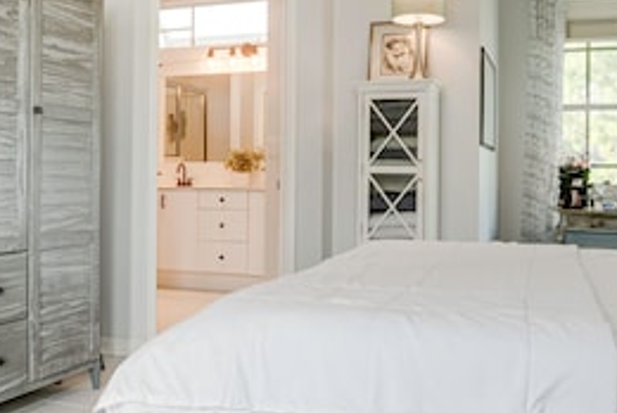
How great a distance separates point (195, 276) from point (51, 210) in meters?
3.40

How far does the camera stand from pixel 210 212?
20.9 feet

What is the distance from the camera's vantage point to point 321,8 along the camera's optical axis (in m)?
4.28

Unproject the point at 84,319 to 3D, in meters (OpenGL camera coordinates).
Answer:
(-0.99, -0.49, -3.27)

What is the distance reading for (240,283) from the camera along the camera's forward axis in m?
6.35

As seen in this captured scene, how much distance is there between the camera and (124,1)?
13.0ft

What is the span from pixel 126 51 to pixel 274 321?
281cm

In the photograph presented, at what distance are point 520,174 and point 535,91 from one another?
0.59 metres

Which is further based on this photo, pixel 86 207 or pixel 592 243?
pixel 592 243

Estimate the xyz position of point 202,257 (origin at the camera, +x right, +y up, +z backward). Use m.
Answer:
(-0.91, -0.43, -6.39)

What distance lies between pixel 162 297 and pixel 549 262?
4.06m

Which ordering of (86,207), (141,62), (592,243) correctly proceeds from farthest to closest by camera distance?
(592,243)
(141,62)
(86,207)

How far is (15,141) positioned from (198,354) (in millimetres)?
1711

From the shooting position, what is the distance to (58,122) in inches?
122

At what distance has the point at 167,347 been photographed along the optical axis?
154 centimetres

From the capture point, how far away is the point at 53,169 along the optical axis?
3084 millimetres

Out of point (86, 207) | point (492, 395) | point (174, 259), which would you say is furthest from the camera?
point (174, 259)

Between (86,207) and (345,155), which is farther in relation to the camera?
(345,155)

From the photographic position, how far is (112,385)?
1538mm

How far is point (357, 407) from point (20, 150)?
6.49 ft

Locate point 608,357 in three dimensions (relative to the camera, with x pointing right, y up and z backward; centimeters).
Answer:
(52, -26, -134)

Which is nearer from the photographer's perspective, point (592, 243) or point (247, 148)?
point (592, 243)
